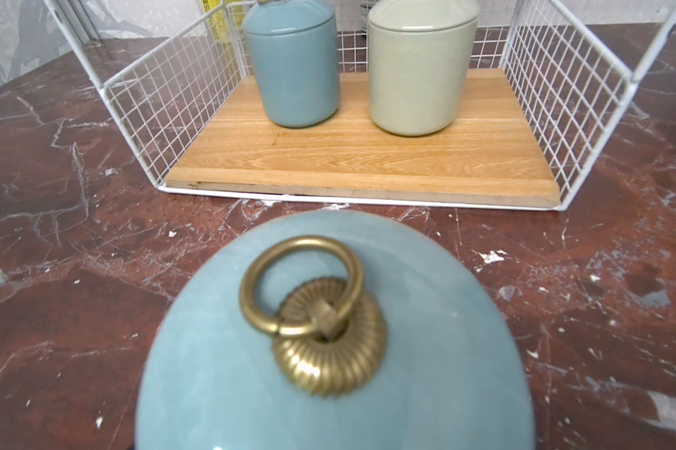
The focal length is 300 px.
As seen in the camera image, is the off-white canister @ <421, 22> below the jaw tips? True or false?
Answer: False.
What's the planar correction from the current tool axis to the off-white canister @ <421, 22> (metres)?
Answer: To line the gripper up with the off-white canister @ <421, 22> in its own frame, it should move 0.058 m to the right and 0.114 m up.
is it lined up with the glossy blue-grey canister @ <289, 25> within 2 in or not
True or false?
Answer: False.
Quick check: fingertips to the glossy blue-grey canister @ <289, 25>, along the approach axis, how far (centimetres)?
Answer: 19.4 cm ahead.
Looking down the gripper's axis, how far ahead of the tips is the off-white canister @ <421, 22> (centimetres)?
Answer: 16.3 cm in the pointing direction.
